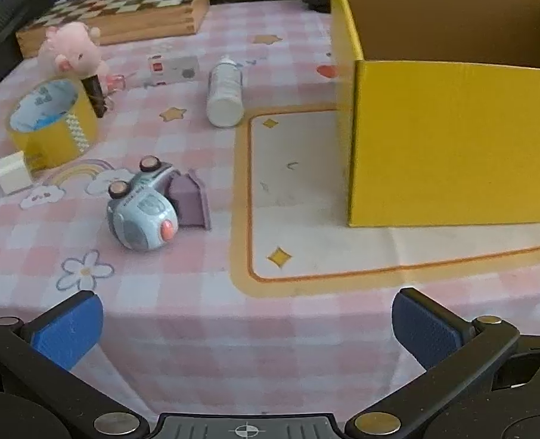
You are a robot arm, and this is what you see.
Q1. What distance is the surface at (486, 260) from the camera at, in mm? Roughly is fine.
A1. 263 mm

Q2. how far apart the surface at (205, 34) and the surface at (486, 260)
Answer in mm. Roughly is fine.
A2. 477 mm

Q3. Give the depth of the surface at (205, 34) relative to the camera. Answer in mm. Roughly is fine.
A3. 574 mm

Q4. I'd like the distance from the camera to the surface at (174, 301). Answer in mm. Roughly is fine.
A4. 259 mm

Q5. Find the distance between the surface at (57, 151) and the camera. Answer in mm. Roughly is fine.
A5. 359 mm

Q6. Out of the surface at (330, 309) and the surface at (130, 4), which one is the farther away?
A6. the surface at (130, 4)

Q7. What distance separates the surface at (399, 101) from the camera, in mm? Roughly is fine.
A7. 221 mm

